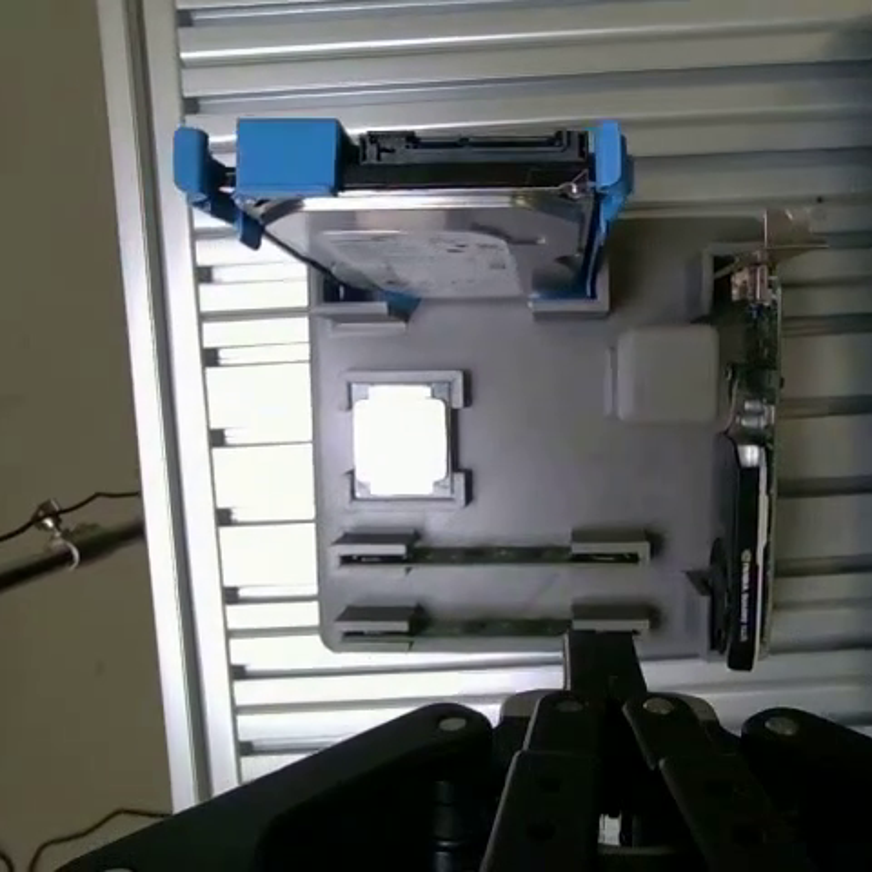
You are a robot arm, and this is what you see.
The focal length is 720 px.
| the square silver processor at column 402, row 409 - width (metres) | 0.046 |
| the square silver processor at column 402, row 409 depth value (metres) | 0.328 |
